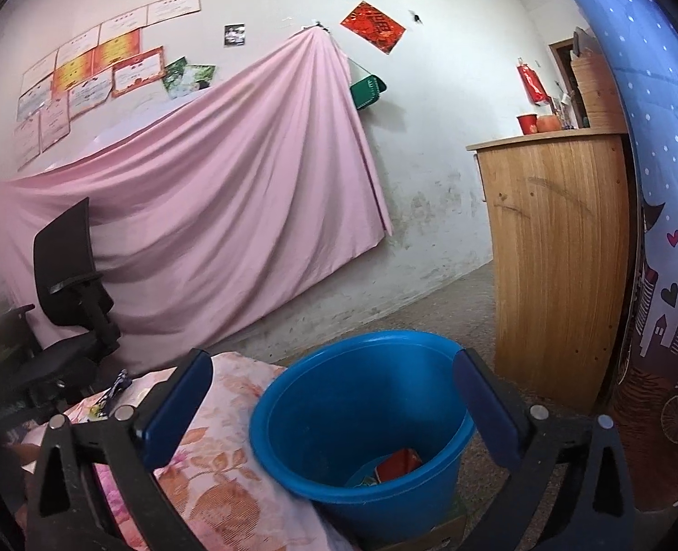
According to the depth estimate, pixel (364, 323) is 1338 mm from the camera.
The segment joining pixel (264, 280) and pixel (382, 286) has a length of 569 mm.
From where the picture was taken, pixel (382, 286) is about 1338 mm away.
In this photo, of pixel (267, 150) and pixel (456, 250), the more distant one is pixel (456, 250).
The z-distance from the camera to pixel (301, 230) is 1079 mm.
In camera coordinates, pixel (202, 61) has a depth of 841 mm.
